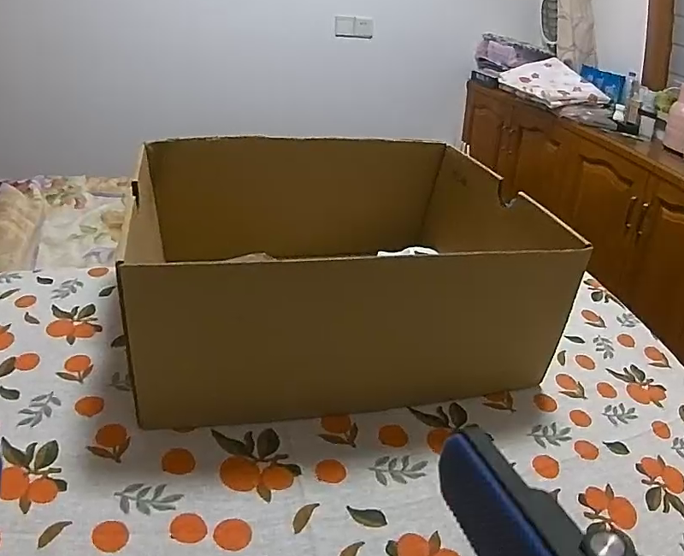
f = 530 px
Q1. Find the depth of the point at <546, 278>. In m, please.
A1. Somewhere near 0.338m.

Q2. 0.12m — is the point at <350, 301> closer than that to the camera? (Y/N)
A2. N

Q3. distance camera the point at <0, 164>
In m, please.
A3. Its depth is about 1.897m.

